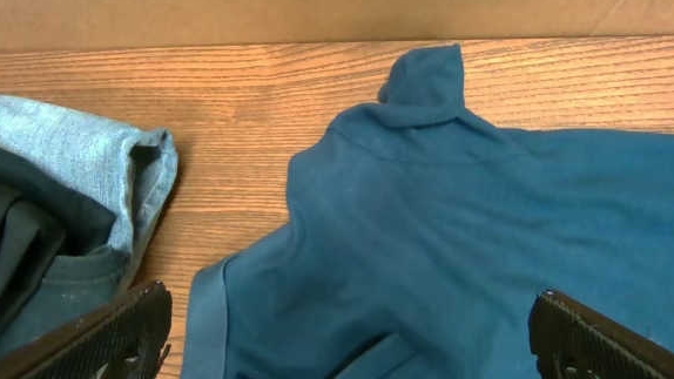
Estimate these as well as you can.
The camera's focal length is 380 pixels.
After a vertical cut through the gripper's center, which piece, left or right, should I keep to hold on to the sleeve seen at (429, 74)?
right
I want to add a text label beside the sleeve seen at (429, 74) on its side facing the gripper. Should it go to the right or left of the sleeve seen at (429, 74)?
left
